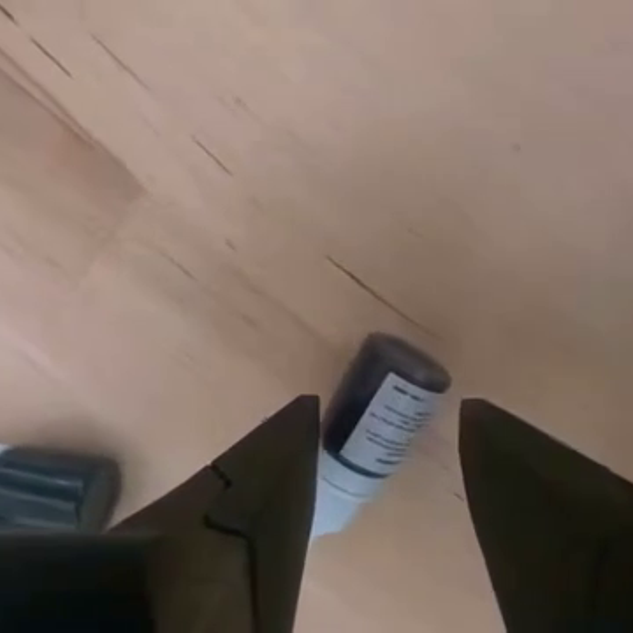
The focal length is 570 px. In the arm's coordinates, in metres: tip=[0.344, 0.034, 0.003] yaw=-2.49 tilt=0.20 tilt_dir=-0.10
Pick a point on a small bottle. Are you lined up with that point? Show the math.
Small bottle: pixel (6, 486)
Where the gripper would land: (402, 416)
Offset right in the image ≈ -0.083 m
Offset up in the image ≈ -0.018 m
Image right, in the arm's axes = (cos(yaw), sin(yaw)) = (cos(-2.49), sin(-2.49)) = (-0.795, -0.606)
Image up, in the arm's axes = (-sin(yaw), cos(yaw)) = (0.606, -0.795)
Move = offset right × image right + offset up × image up = -0.083 × (-0.795, -0.606) + (-0.018) × (0.606, -0.795) = (0.055, 0.065) m
New position = tip + move = (0.344, 0.034) + (0.055, 0.065) = (0.399, 0.099) m
Length of the move = √(0.055² + 0.065²) = 0.085 m
Lined up (within 0.02 m)? 0.085 ≥ 0.02, so no
